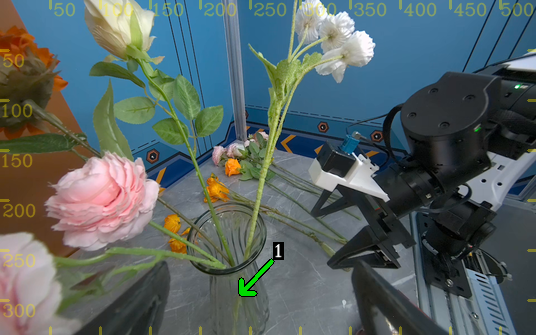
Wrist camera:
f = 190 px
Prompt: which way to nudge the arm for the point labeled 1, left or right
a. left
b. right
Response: a. left

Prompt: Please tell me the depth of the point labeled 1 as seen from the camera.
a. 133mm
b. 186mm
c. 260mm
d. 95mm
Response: c. 260mm

